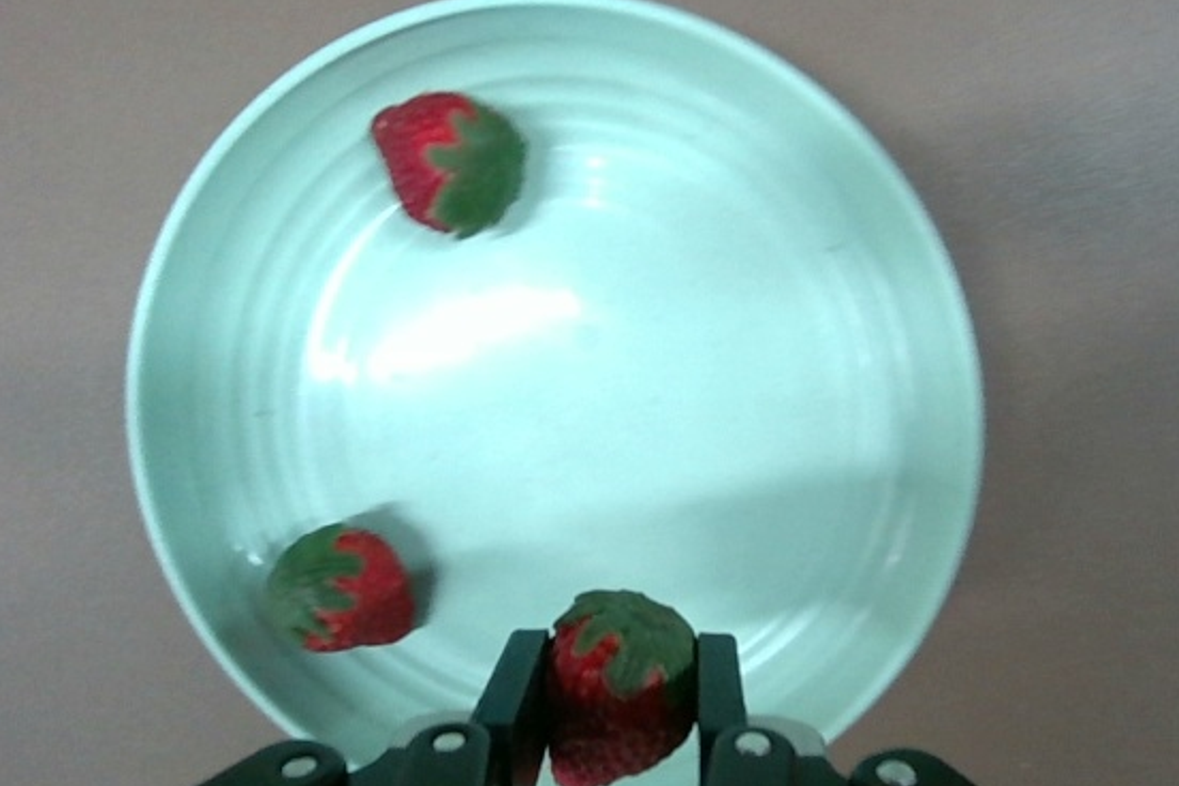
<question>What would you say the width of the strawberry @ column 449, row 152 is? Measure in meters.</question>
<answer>0.030 m.</answer>
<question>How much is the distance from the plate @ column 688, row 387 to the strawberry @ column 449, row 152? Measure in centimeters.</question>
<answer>7.9 cm.</answer>
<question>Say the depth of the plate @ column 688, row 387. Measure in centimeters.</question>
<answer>20.9 cm.</answer>
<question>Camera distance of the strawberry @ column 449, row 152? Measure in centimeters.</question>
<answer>17.8 cm.</answer>
